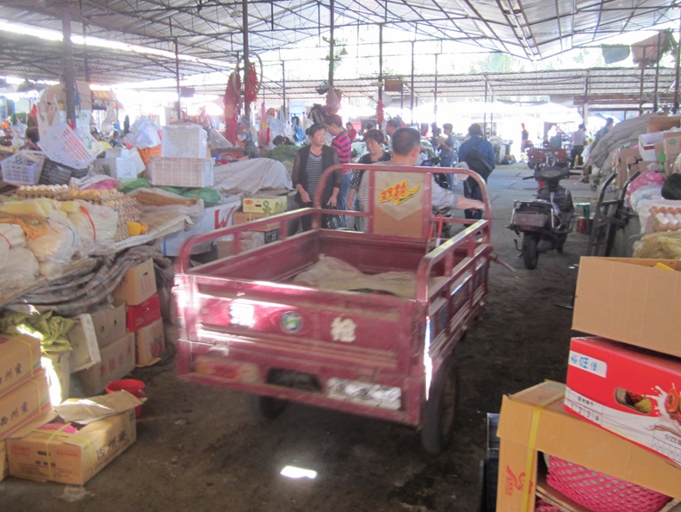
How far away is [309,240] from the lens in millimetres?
4355

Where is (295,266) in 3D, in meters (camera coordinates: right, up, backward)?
(-0.33, -0.08, -4.20)

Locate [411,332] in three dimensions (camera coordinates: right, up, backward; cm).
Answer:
(31, -33, -255)

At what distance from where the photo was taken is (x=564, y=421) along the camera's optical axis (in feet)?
6.30

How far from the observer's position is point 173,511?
281 centimetres

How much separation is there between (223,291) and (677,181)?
3.88m

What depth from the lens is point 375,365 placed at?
8.64ft

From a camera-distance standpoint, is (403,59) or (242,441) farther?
(403,59)

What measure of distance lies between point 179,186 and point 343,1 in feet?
41.9

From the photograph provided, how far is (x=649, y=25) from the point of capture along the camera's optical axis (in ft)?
60.2

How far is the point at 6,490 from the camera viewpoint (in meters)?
2.96

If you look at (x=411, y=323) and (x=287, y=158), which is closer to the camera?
(x=411, y=323)

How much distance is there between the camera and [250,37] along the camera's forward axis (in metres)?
21.1

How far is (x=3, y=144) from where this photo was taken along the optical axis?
1085cm

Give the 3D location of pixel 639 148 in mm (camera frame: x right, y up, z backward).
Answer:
(3845, 1391, -7583)

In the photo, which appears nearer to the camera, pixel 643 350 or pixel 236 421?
pixel 643 350

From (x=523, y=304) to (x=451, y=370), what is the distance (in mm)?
3147

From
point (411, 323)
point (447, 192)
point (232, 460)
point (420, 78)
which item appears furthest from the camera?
point (420, 78)

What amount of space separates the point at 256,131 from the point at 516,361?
9.56m

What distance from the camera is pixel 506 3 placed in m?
12.6

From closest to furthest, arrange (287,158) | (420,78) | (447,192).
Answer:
1. (447,192)
2. (287,158)
3. (420,78)

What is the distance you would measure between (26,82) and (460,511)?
971 inches

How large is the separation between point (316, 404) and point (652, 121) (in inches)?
304
